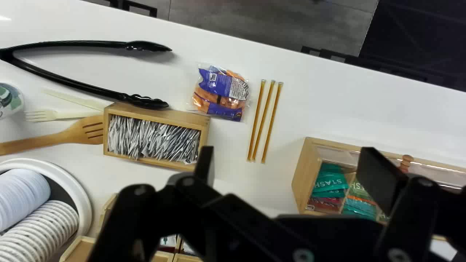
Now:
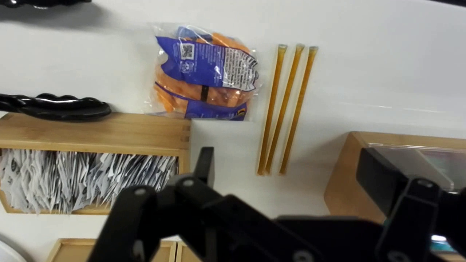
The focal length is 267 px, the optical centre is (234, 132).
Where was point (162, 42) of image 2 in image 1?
[201, 71]
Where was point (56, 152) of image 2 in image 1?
[139, 120]
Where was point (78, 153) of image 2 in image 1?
[151, 121]
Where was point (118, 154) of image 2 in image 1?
[170, 125]
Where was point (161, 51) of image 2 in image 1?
[200, 77]
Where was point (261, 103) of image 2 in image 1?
[251, 112]
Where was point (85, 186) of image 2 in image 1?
[149, 141]
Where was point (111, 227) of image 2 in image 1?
on the gripper
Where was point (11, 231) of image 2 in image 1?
[87, 183]
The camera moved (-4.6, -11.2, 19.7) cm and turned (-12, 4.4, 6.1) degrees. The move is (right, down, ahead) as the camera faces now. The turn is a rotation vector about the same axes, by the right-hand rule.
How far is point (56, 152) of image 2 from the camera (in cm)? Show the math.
Match in image 1: (139, 120)
Lens distortion: small
Without the rotation = (139, 120) rotated by (12, -4.4, -6.1) degrees = (108, 73)
Disparity in y = 73 - 152 = -79 px
Pixels from centre = 73 - 132 = -59 px
Depth = (focal length * move down - pixels from centre * move ahead) / disparity = (267 * (-11.2) - (-59) * 19.7) / (-79) = (-2990.4 - (-1162.3)) / (-79) = -1828.1 / (-79) = 23.1 cm
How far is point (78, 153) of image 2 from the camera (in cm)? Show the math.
Match in image 1: (151, 121)
Lens distortion: small
Without the rotation = (151, 121) rotated by (12, -4.4, -6.1) degrees = (121, 73)
Disparity in y = 73 - 153 = -80 px
Pixels from centre = 73 - 132 = -59 px
Depth = (focal length * move down - pixels from centre * move ahead) / disparity = (267 * (-11.2) - (-59) * 19.7) / (-80) = (-2990.4 - (-1162.3)) / (-80) = -1828.1 / (-80) = 22.9 cm
